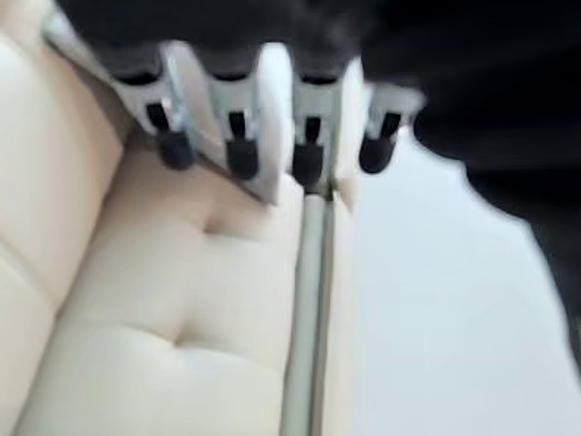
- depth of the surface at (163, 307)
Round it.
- Approx. 22 inches.
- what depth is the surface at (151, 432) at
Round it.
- Approx. 19 inches.
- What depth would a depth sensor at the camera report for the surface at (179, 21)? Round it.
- Approx. 3 inches.
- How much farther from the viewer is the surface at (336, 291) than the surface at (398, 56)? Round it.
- Approx. 26 inches.
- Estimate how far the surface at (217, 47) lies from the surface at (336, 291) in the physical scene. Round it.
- Approx. 26 inches.
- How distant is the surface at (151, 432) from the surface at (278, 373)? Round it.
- Approx. 8 inches.
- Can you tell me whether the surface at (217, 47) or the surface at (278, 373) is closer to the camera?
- The surface at (217, 47).
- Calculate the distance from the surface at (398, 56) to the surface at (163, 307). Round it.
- Approx. 22 inches.
